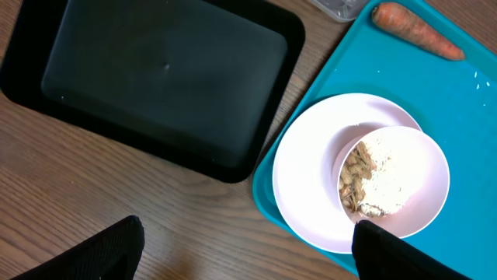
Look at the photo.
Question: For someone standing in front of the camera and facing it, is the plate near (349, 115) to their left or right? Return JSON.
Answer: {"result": "left"}

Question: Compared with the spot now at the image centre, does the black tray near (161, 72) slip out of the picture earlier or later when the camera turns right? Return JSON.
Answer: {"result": "earlier"}

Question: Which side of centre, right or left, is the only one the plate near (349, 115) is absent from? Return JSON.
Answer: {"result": "left"}

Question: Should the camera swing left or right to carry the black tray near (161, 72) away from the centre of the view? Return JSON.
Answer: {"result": "right"}

